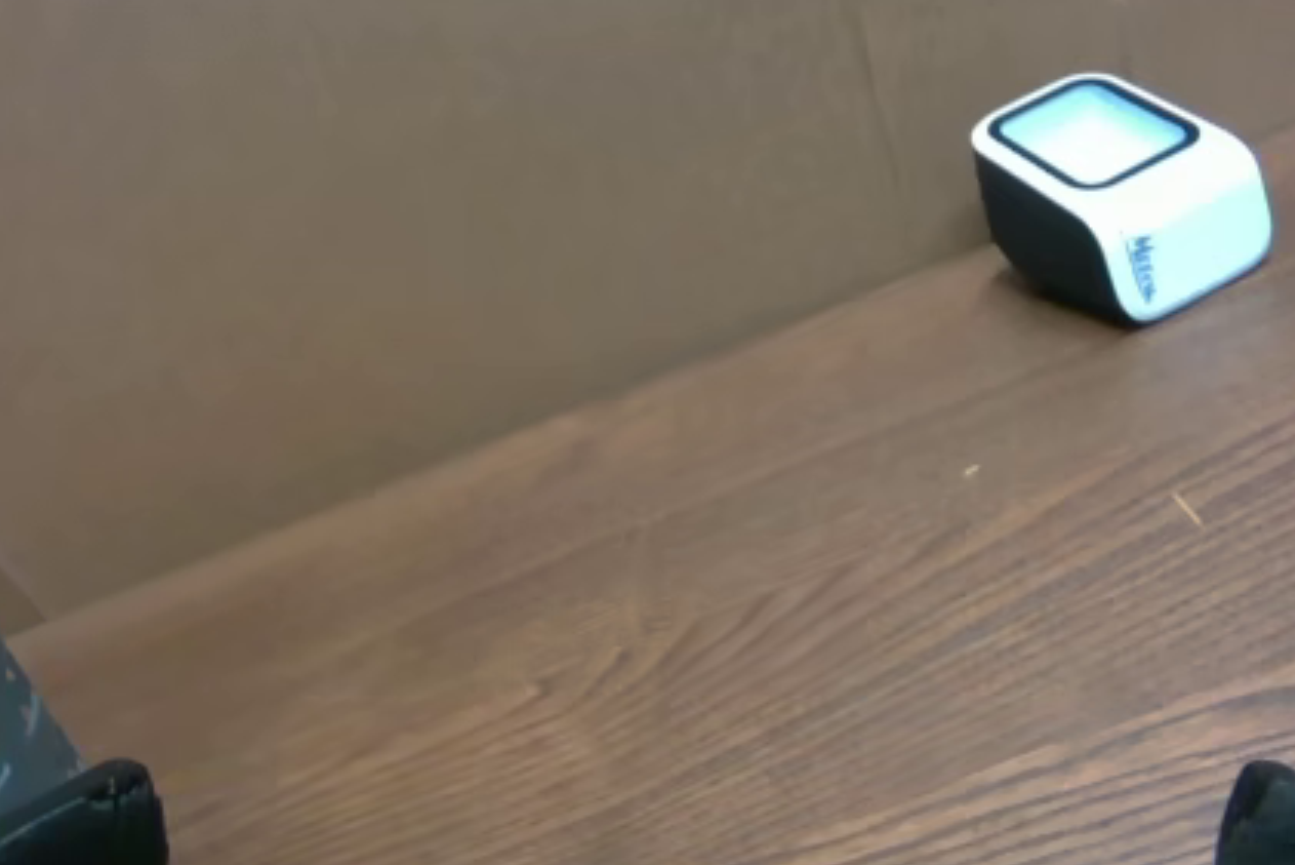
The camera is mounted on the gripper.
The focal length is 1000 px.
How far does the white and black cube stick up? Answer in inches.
3.4
